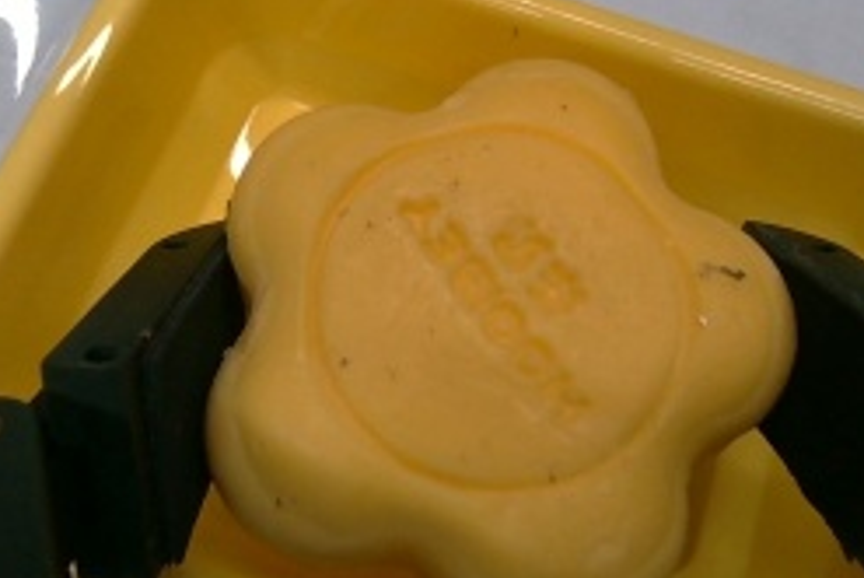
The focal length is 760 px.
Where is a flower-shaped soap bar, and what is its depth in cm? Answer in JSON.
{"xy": [512, 348], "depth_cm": 6.7}
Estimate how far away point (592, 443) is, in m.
0.066
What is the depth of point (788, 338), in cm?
7.7
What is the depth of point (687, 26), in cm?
14.6
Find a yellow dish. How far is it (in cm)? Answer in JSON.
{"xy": [271, 15], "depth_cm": 11.8}
